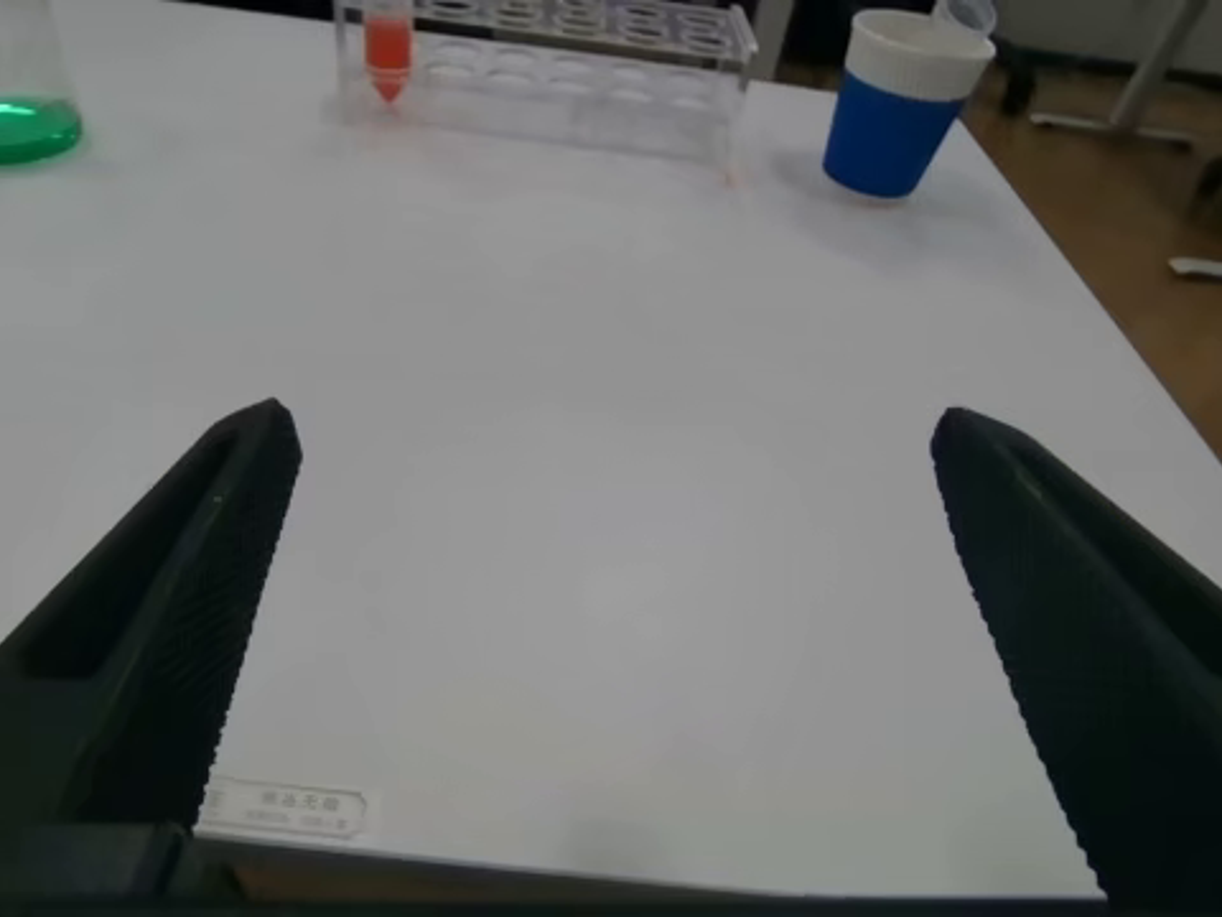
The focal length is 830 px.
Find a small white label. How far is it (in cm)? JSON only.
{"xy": [268, 806], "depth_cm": 21.5}
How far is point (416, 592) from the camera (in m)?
0.267
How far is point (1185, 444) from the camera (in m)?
0.369
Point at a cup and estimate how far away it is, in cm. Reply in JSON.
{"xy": [912, 64], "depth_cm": 43.7}
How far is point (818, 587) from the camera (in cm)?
28.8
